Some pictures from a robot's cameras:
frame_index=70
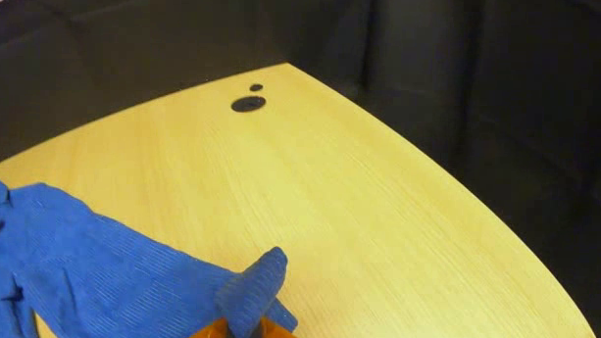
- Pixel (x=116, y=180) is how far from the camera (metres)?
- 0.330 m
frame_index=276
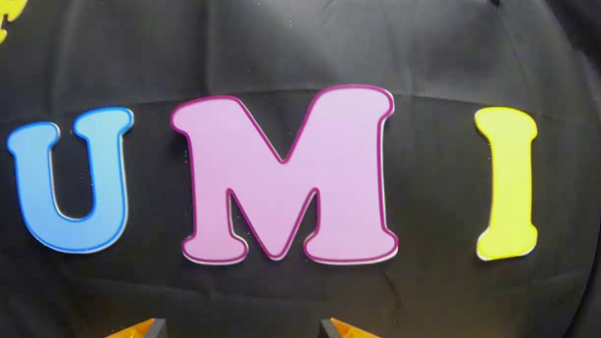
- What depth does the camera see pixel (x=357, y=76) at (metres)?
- 0.501 m
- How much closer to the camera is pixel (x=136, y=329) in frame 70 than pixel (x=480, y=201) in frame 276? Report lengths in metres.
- 0.305 m
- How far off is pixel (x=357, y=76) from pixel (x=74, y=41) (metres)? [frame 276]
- 0.597 m
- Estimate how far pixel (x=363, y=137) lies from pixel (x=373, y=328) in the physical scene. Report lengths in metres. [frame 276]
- 0.381 m
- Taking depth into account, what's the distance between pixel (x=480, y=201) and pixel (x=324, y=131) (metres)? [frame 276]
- 0.307 m
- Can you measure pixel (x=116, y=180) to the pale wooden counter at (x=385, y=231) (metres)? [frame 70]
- 0.307 m
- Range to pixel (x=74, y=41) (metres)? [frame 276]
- 0.509 m
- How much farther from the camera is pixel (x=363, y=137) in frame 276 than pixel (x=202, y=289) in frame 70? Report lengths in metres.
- 0.271 m
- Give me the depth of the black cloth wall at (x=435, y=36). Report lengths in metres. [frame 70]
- 0.499 m
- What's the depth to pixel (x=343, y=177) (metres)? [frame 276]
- 0.480 m
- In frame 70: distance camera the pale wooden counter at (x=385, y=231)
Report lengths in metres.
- 0.261 m
